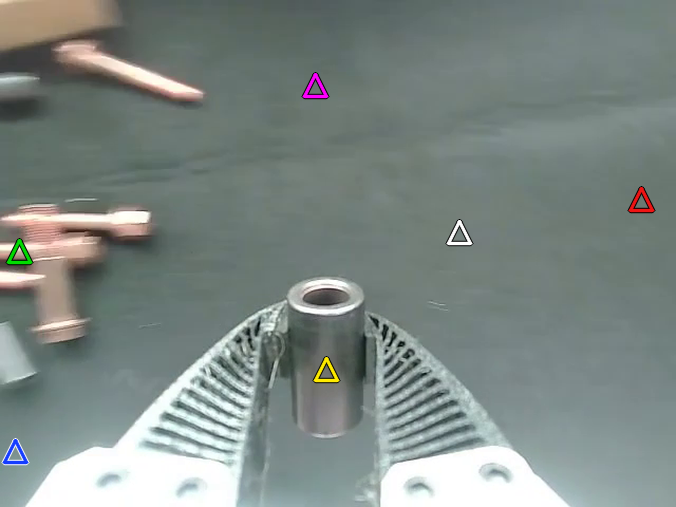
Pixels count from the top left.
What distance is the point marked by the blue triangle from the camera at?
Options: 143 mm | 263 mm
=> 263 mm
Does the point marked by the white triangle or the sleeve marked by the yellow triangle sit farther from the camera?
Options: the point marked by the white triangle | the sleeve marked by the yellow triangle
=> the point marked by the white triangle
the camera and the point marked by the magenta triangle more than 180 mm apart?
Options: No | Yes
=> Yes
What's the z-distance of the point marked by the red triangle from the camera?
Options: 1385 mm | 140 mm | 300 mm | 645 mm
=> 300 mm
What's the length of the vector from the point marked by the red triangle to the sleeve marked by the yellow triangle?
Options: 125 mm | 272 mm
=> 272 mm
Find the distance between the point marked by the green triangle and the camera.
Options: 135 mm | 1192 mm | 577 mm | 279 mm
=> 279 mm
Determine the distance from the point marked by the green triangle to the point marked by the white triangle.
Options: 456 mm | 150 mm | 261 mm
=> 261 mm
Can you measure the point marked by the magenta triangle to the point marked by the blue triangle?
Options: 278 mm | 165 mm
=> 278 mm
